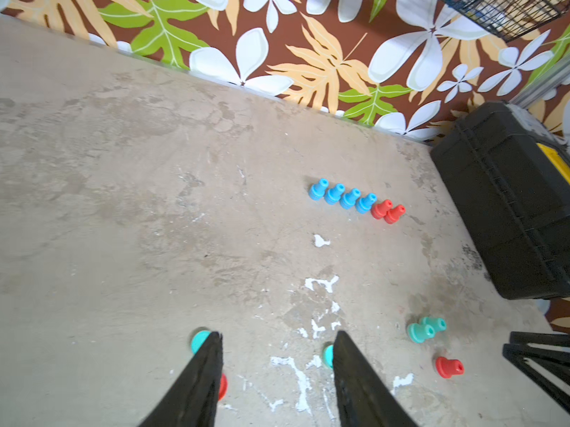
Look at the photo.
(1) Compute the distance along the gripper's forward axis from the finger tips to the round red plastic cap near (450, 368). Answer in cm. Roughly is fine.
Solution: 15
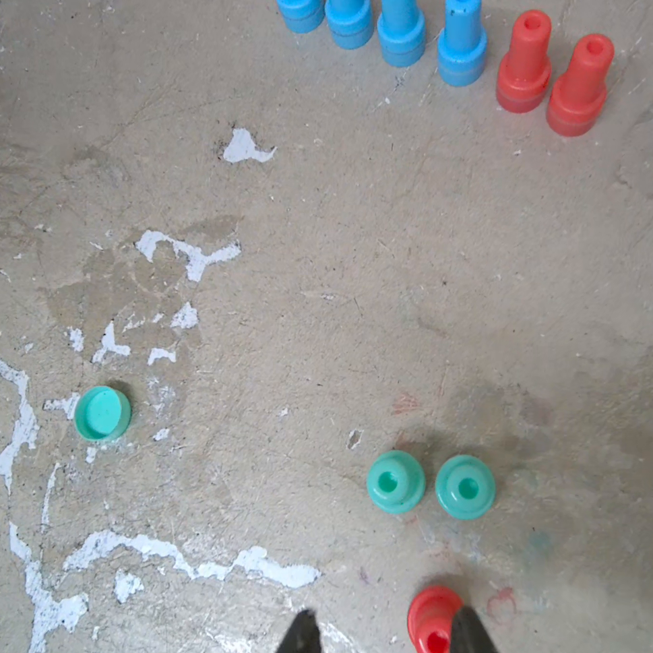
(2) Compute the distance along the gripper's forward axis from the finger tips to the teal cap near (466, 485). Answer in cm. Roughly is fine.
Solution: 8
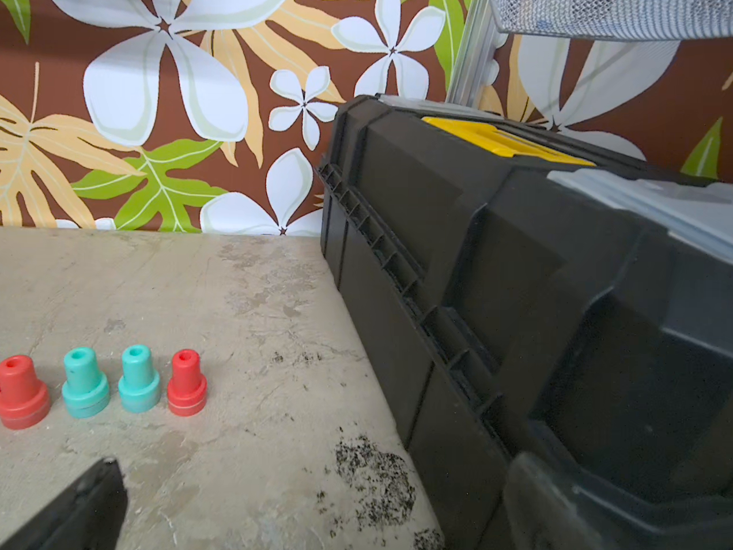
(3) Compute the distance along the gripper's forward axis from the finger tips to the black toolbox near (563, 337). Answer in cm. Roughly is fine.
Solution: 4
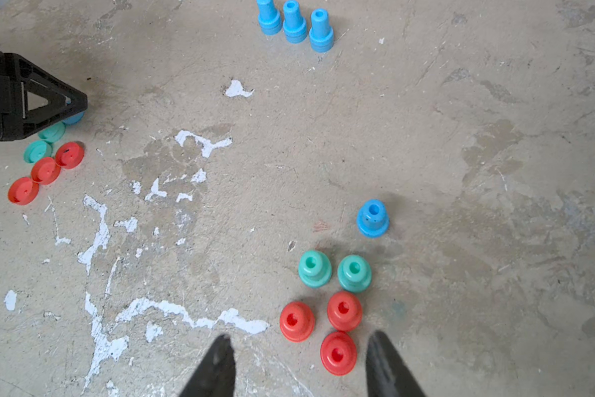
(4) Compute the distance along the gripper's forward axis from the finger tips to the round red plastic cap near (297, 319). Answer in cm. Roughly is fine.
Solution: 10
